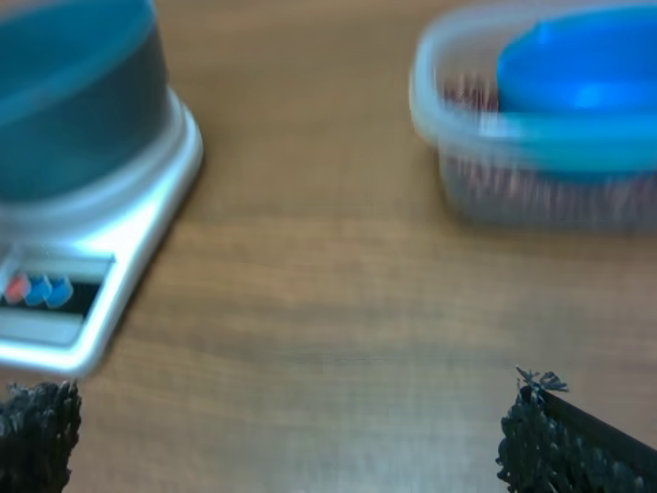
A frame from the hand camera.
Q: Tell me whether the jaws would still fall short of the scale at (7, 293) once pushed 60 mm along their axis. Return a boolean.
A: true
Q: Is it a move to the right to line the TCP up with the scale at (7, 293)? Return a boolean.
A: false
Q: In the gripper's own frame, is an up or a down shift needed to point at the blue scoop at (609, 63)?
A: up
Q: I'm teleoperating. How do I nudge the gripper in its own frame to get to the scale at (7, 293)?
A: left: 161 mm, down: 54 mm, forward: 137 mm
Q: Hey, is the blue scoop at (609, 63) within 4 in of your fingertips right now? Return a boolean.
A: false
